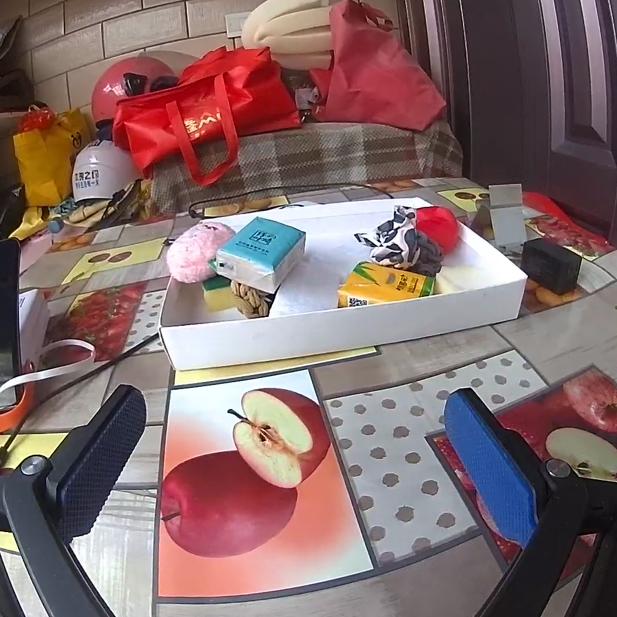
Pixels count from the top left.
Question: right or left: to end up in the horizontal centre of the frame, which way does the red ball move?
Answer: left

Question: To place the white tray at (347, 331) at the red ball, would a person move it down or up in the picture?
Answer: up

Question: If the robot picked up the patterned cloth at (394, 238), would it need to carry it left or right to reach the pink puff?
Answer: left

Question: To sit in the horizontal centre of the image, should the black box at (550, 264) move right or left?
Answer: left

